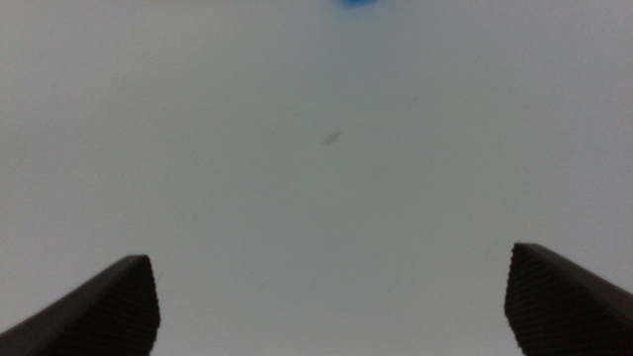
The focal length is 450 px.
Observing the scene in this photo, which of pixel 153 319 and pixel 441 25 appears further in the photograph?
pixel 441 25

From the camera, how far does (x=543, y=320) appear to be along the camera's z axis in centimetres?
10.3

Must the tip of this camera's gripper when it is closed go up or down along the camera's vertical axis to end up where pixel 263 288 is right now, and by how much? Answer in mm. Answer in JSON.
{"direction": "down", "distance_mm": 37}

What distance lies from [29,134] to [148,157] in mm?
90

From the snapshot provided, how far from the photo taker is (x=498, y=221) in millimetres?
270

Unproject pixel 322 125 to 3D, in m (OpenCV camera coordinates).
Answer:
(0.008, -0.035, 0.286)

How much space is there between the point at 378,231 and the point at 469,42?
12.9 centimetres

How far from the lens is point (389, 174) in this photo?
0.28 metres

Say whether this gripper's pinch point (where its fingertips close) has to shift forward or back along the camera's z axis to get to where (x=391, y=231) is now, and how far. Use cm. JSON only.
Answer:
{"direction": "forward", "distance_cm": 15.9}

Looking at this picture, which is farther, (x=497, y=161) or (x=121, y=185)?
(x=121, y=185)

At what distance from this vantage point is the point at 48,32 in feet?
1.04

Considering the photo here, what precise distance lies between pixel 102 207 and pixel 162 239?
4.8 cm

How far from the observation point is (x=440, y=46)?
10.93 inches

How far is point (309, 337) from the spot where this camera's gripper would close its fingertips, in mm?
176

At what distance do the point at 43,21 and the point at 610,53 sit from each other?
373mm

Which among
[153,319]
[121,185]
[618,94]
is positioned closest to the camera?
[153,319]

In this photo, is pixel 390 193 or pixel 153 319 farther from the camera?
pixel 390 193

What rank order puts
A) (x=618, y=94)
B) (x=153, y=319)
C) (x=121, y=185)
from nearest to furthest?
(x=153, y=319) → (x=618, y=94) → (x=121, y=185)

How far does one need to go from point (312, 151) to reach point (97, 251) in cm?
16.0

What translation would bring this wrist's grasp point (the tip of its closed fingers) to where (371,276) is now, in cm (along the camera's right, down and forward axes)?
(3.1, 2.8, 15.9)

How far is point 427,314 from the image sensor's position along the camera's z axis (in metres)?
0.27

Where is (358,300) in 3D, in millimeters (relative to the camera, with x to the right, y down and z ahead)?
(30, 75, 278)

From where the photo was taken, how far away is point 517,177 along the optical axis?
0.27m

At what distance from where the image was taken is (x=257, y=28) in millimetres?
295

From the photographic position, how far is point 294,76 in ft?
0.95

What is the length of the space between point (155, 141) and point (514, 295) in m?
0.25

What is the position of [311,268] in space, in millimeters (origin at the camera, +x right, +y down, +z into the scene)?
(1, 56, 283)
